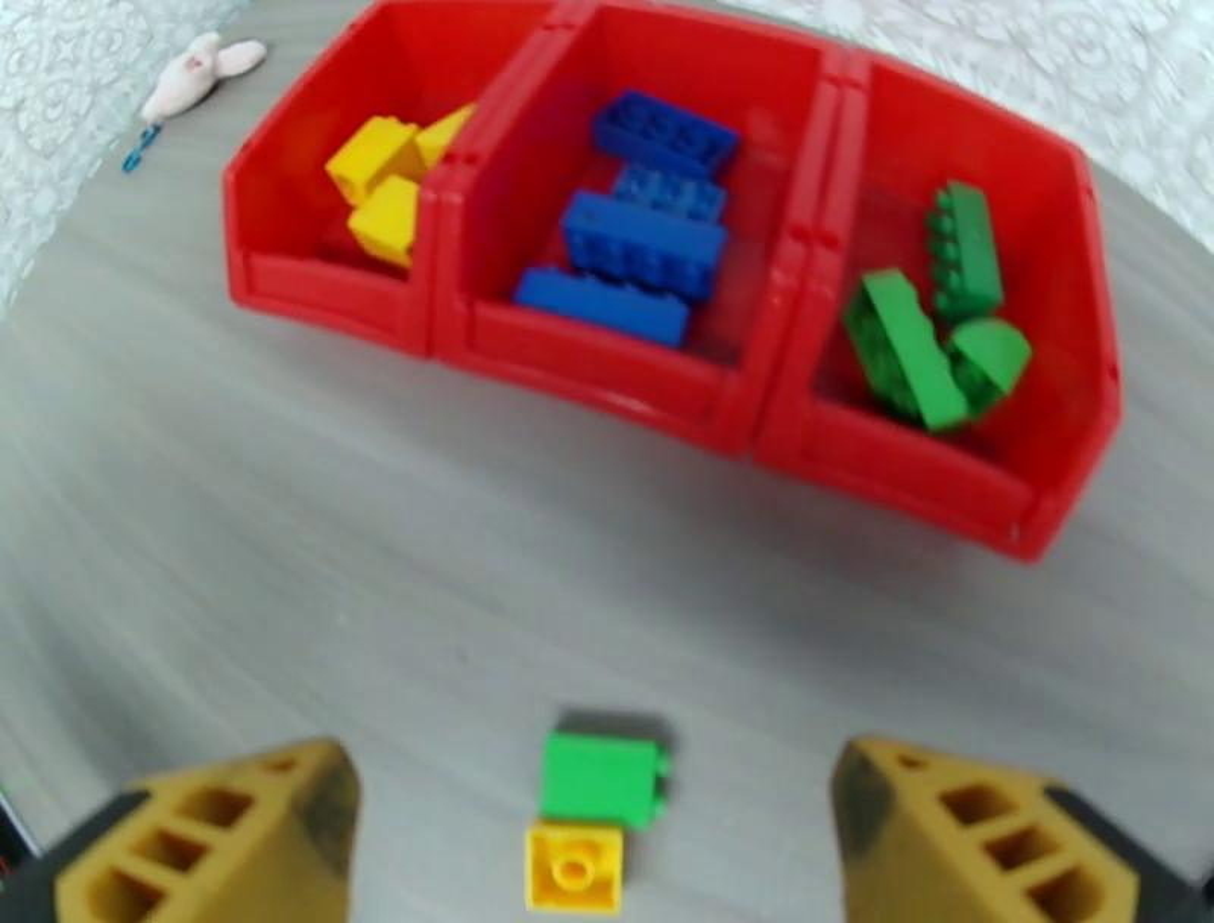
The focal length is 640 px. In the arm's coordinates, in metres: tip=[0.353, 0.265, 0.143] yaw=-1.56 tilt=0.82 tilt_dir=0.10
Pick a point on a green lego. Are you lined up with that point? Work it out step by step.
Green lego: at (600, 781)
Where the gripper would land if it went straight down: (648, 726)
Offset right in the picture ≈ -0.016 m
Offset up in the picture ≈ -0.018 m
Picture right, in the arm's axes = (cos(yaw), sin(yaw)) = (cos(-1.56), sin(-1.56)) = (0.011, -1.000)
Picture up, in the arm's axes = (-sin(yaw), cos(yaw)) = (1.000, 0.011)
Move = offset right × picture right + offset up × picture up = -0.016 × (0.011, -1.000) + (-0.018) × (1.000, 0.011) = (-0.018, 0.016) m
Goal = tip + move = (0.353, 0.265) + (-0.018, 0.016) = (0.335, 0.281) m
Length of the move = √((-0.018)² + 0.016²) = 0.024 m
Lined up (within 0.02 m)? 0.024 ≥ 0.02, so no
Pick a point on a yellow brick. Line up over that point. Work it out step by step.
Yellow brick: at (381, 152)
Where the gripper would land if it went straight down: (648, 726)
Offset right in the picture ≈ -0.116 m
Offset up in the picture ≈ 0.246 m
Picture right, in the arm's axes = (cos(yaw), sin(yaw)) = (cos(-1.56), sin(-1.56)) = (0.011, -1.000)
Picture up, in the arm's axes = (-sin(yaw), cos(yaw)) = (1.000, 0.011)
Move = offset right × picture right + offset up × picture up = -0.116 × (0.011, -1.000) + 0.246 × (1.000, 0.011) = (0.245, 0.119) m
Goal = tip + move = (0.353, 0.265) + (0.245, 0.119) = (0.598, 0.384) m
Length of the move = √(0.245² + 0.119²) = 0.272 m
Lined up before moving (within 0.02 m)? 0.272 ≥ 0.02, so no
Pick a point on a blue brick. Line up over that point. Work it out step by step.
Blue brick: at (642, 129)
Where the gripper would land if it went straight down: (648, 726)
Offset right in the picture ≈ 0.008 m
Offset up in the picture ≈ 0.254 m
Picture right, in the arm's axes = (cos(yaw), sin(yaw)) = (cos(-1.56), sin(-1.56)) = (0.011, -1.000)
Picture up, in the arm's axes = (-sin(yaw), cos(yaw)) = (1.000, 0.011)
Move = offset right × picture right + offset up × picture up = 0.008 × (0.011, -1.000) + 0.254 × (1.000, 0.011) = (0.254, -0.005) m
Goal = tip + move = (0.353, 0.265) + (0.254, -0.005) = (0.607, 0.260) m
Length of the move = √(0.254² + (-0.005)²) = 0.254 m
Lined up before moving (within 0.02 m)? 0.254 ≥ 0.02, so no
